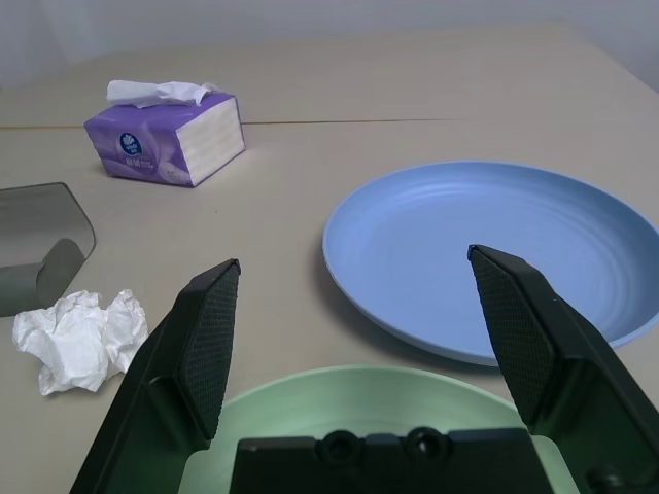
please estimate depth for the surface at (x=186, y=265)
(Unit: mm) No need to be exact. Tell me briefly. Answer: Looks like 289 mm.
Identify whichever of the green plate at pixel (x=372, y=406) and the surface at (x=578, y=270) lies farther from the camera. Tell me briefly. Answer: That would be the surface at (x=578, y=270).
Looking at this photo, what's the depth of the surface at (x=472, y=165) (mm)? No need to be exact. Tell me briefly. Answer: About 309 mm from the camera.
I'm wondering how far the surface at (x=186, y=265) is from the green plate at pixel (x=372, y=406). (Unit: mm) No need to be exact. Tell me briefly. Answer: roughly 170 mm
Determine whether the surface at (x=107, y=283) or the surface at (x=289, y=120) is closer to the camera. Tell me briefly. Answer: The surface at (x=107, y=283).
